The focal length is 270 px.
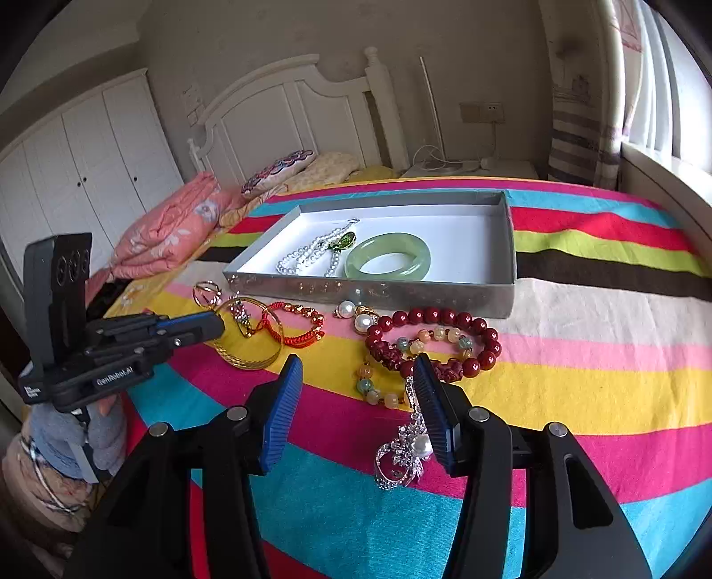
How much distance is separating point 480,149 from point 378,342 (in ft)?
3.603

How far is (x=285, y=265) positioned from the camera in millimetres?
317

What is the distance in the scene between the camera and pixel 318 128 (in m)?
1.141

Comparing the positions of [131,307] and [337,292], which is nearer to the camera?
[337,292]

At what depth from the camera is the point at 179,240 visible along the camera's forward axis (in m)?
0.971

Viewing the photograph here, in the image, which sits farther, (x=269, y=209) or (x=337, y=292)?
(x=269, y=209)

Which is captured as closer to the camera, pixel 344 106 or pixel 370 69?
pixel 370 69

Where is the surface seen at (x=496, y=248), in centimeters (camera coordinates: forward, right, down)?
(23.8, 13.4, -4.4)

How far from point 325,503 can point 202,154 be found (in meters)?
2.147

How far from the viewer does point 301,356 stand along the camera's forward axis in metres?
0.206

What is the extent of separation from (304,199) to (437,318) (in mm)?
427

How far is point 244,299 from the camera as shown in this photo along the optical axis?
0.274 meters

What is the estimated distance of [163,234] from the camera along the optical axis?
36.44 inches

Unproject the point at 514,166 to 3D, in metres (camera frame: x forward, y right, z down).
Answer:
(0.817, 0.581, -0.473)

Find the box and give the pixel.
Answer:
(507, 267)

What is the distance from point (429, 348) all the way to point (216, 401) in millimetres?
171

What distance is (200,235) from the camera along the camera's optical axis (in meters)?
1.079

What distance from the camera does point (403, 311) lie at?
213 millimetres

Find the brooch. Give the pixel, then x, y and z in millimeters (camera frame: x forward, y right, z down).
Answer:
(401, 454), at (111, 20, 74)
